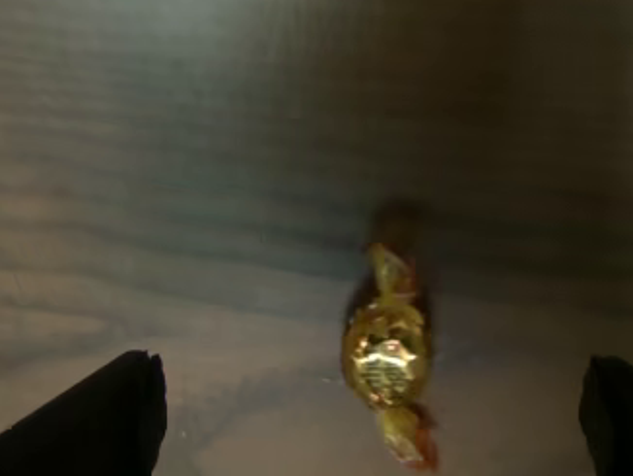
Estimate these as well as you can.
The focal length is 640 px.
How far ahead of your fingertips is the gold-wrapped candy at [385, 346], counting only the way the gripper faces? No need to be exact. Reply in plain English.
It's 3 cm.

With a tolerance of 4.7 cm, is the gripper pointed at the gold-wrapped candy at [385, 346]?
Yes.

